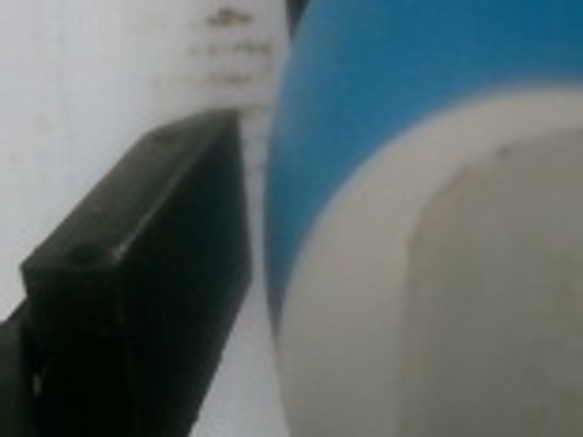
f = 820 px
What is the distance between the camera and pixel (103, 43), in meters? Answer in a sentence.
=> Looking through the camera, pixel (103, 43) is about 0.305m away.
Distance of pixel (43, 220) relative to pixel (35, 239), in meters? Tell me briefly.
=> Straight-line distance, pixel (35, 239) to pixel (43, 220): 0.008m.
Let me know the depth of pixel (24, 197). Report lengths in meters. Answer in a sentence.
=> The camera sees pixel (24, 197) at a depth of 0.323m.
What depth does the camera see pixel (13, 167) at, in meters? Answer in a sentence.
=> From the viewpoint of this photo, pixel (13, 167) is 0.322m away.
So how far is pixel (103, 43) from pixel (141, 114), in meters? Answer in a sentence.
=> Pixel (141, 114) lies at a distance from pixel (103, 43) of about 0.029m.
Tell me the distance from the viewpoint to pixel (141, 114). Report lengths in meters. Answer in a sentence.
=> Looking through the camera, pixel (141, 114) is about 0.306m away.
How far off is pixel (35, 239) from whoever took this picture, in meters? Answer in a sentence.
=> Pixel (35, 239) is at a depth of 0.325m.
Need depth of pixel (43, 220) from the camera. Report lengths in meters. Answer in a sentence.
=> From the lens, pixel (43, 220) is about 0.323m away.
